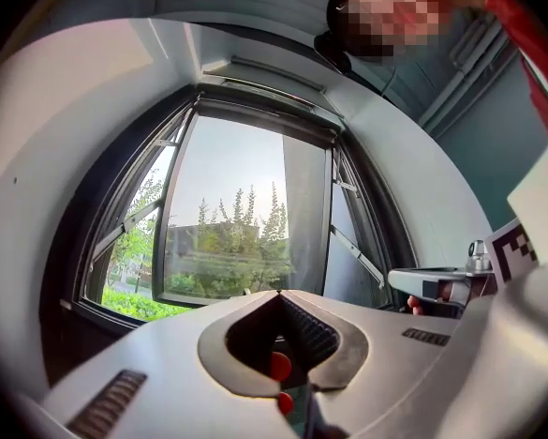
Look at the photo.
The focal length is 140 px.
* **3D distance between point (384, 197) and the dark bar at (266, 101):** 59 cm
* **farther from camera (point (348, 292) vs point (332, 125)):** point (332, 125)
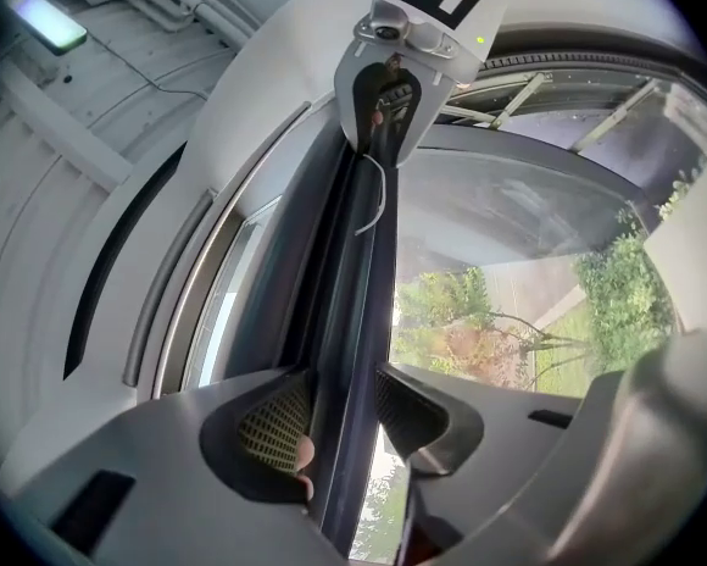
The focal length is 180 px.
* **3D distance between point (268, 162) and the dark pull bar at (360, 278):** 53 cm
* **farther from camera (point (299, 268) vs point (224, 121)):** point (224, 121)
